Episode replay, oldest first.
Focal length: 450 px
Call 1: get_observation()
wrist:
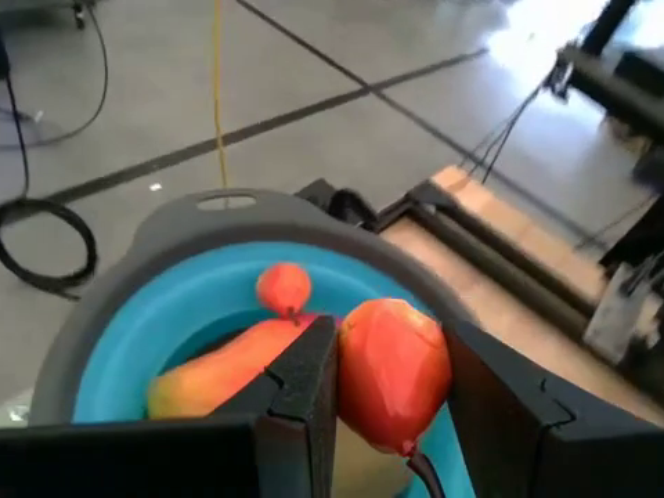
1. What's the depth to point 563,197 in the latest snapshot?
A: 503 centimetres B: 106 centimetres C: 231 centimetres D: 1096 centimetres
C
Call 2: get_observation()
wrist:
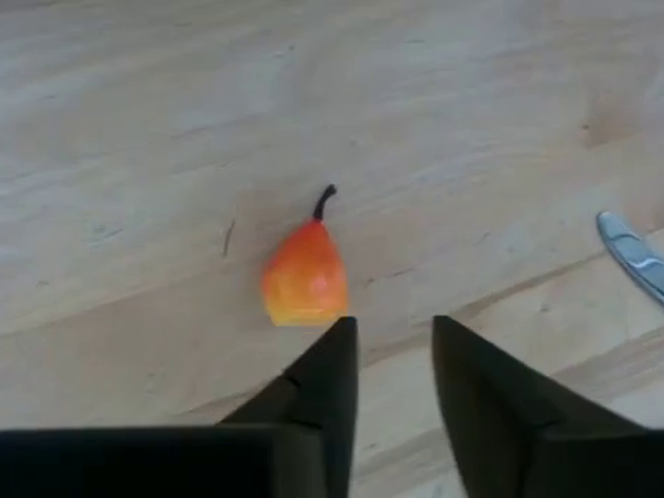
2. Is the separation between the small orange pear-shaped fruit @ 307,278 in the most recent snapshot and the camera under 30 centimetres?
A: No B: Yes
B
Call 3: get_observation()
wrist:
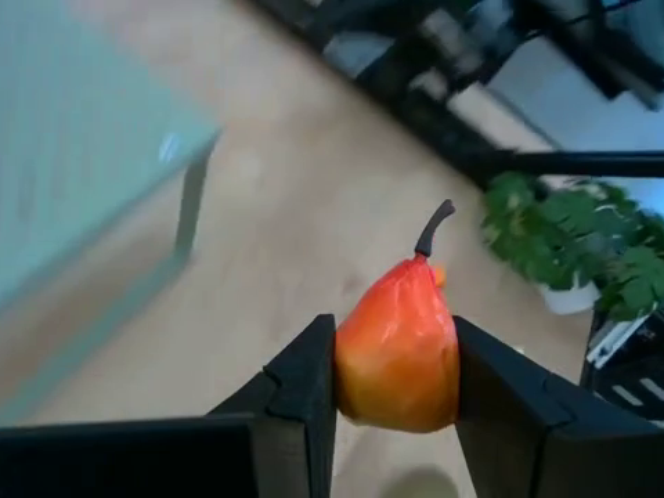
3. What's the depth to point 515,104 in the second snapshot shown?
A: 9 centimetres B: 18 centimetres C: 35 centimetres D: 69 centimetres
B
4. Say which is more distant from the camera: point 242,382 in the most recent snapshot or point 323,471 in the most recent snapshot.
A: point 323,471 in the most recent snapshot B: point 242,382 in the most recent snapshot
B
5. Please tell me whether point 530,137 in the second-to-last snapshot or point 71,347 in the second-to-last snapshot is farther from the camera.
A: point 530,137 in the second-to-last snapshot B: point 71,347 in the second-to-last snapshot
A
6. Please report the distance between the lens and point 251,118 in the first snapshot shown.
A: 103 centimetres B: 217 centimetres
B
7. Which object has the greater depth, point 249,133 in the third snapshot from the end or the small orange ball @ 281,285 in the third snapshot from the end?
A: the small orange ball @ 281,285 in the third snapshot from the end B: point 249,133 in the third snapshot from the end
B
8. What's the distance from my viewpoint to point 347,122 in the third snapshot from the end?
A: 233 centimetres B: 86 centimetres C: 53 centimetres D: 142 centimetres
A
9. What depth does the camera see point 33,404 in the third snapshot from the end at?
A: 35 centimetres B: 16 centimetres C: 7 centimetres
B
